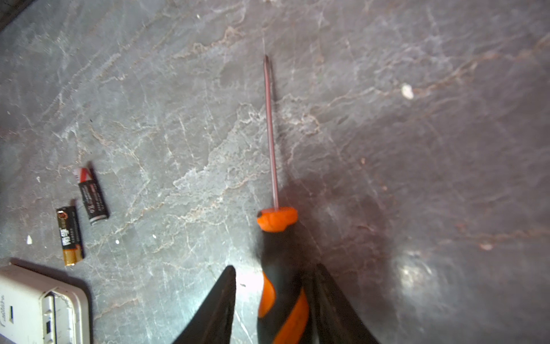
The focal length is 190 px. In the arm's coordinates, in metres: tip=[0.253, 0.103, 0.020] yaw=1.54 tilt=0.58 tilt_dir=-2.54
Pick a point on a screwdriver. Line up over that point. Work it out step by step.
Screwdriver: at (283, 311)
Going straight down, the gripper lands at: (269, 277)
Gap right in the image ~ 0.010 m
Gap up in the image ~ -0.008 m
Image right, in the arm's axes = (cos(yaw), sin(yaw)) = (cos(1.54), sin(1.54)) = (0.031, 1.000)
Image up, in the arm's axes = (-sin(yaw), cos(yaw)) = (-1.000, 0.031)
Move = gap right * image right + gap up * image up = 0.010 * (0.031, 1.000) + (-0.008) * (-1.000, 0.031) = (0.008, 0.010) m
Goal = tip + move = (0.253, 0.103) + (0.008, 0.010) = (0.261, 0.113) m
Length of the move = sqrt(0.008**2 + 0.010**2) = 0.013 m
Lined up to begin with (within 0.02 m)? 0.013 < 0.02, so yes
